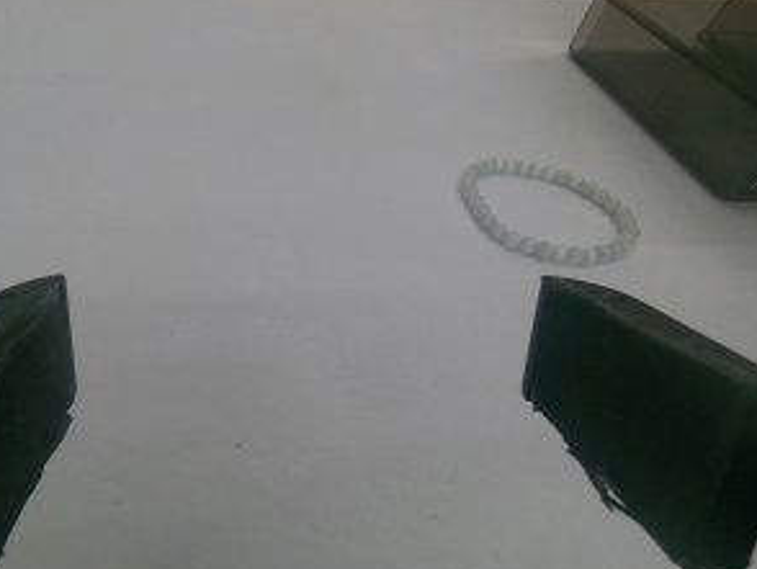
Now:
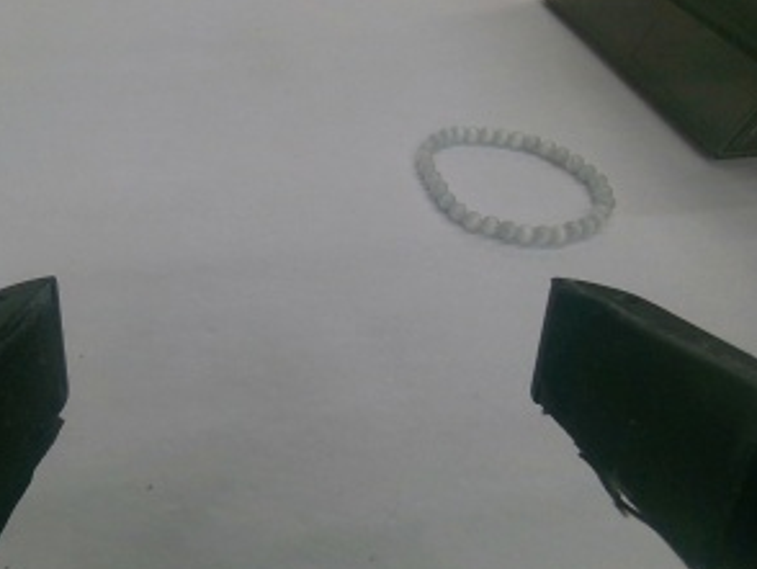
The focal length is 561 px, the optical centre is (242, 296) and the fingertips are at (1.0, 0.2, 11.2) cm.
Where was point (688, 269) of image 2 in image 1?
[704, 293]
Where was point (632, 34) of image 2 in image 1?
[651, 88]
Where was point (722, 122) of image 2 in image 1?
[733, 169]
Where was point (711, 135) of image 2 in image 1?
[724, 180]
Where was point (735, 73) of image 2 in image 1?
[745, 126]
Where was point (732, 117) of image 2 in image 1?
[742, 165]
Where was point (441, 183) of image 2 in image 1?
[484, 206]
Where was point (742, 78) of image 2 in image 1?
[751, 132]
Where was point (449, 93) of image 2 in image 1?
[488, 129]
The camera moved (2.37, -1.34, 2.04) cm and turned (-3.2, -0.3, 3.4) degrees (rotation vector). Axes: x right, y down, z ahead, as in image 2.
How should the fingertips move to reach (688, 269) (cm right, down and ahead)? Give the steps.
Same point in image 1: (704, 293)
Lens distortion: small
Corrected for the turn = (704, 293) rotated by (3.2, 0.3, -3.4) degrees = (709, 234)
Shift in y = 234 − 269 = -35 px
Pixels from centre = 234 − 296 = -62 px
Depth = (focal length × move down − pixels from centre × move ahead) / shift = (561 × (-1.34) − (-62) × 2.04) / (-35) = (-751.74 − (-126.48)) / (-35) = -625.26 / (-35) = 17.9 cm
Right of the camera ≈ 14.4 cm
Down from the camera ≈ -0.9 cm
From the fingertips = (right, down, depth) − fingertips = (14.4, -0.9, 17.9) − (1.0, 0.2, 11.2) = (13.4, -1.1, 6.7) cm
Between the fingers? no
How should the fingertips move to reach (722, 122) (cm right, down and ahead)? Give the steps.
Same point in image 1: (733, 169)
Lens distortion: small
Corrected for the turn = (733, 169) rotated by (3.2, 0.3, -3.4) degrees = (737, 105)
Shift in y = 105 − 122 = -17 px
Pixels from centre = 105 − 296 = -191 px
Depth = (focal length × move down − pixels from centre × move ahead) / shift = (561 × (-1.34) − (-191) × 2.04) / (-17) = (-751.74 − (-389.64)) / (-17) = -362.1 / (-17) = 21.3 cm
Right of the camera ≈ 18.4 cm
Down from the camera ≈ -6.7 cm
From the fingertips = (right, down, depth) − fingertips = (18.4, -6.7, 21.3) − (1.0, 0.2, 11.2) = (17.4, -6.9, 10.1) cm
Between the fingers? no
